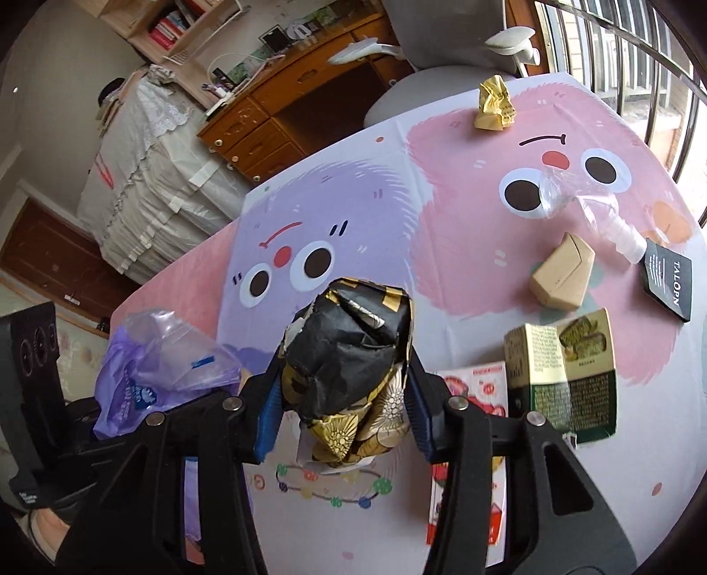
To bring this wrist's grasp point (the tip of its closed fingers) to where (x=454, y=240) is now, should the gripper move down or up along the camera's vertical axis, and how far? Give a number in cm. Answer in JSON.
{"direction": "up", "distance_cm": 7.3}

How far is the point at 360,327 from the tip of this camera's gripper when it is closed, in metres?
0.038

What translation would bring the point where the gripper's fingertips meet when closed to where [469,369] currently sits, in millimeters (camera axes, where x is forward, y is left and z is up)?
(27, -78, -22)

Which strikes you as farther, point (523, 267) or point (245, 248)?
point (245, 248)

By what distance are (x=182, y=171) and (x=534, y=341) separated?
1.521 m

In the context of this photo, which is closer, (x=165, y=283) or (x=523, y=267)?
(x=523, y=267)

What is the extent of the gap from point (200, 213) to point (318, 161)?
1.288 metres

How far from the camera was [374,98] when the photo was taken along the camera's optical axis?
1008mm

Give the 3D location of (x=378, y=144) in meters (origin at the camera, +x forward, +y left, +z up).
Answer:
(0.363, -0.047, 0.197)

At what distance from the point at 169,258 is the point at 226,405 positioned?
2.098m

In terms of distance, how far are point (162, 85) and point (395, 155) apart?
4.856 ft

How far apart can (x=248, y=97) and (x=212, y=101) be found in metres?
0.437

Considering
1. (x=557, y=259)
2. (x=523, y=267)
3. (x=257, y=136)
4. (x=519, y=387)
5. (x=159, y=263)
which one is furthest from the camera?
(x=159, y=263)

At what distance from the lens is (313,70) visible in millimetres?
852

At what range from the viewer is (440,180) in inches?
11.03

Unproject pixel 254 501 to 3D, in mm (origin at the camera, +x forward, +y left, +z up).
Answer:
(224, 107, -258)

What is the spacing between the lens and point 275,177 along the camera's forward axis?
47.8cm

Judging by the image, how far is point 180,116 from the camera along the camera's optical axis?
1060 millimetres

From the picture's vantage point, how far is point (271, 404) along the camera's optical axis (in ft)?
0.256

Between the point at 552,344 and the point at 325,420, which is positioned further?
the point at 552,344

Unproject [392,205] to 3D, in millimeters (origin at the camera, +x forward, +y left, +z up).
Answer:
(300, -52, 85)

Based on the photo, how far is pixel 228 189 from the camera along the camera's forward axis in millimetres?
1378

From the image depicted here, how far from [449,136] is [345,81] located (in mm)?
918

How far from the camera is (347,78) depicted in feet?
3.012

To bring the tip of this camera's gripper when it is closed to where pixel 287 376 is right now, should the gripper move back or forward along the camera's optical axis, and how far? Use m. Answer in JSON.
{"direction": "back", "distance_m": 0.032}

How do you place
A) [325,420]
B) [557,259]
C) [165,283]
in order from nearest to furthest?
[325,420] < [557,259] < [165,283]

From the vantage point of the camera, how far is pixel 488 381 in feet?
0.482
